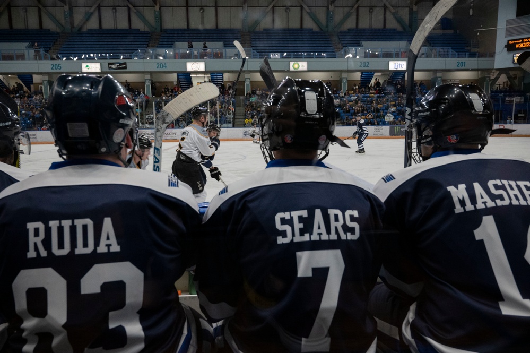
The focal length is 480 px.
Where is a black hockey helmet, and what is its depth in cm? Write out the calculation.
Pixel: (90, 114)
Edges: (48, 102), (136, 129)
Apparent span = √((136 − 48)² + (129 − 102)²) = 92 px
True span ≈ 25.0 cm
Distance from the camera = focal length × true span / apparent span = 480 × 25.0 / 92 = 130.4 cm
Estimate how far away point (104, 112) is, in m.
1.31
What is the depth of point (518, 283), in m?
1.30
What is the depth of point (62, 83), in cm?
130.9
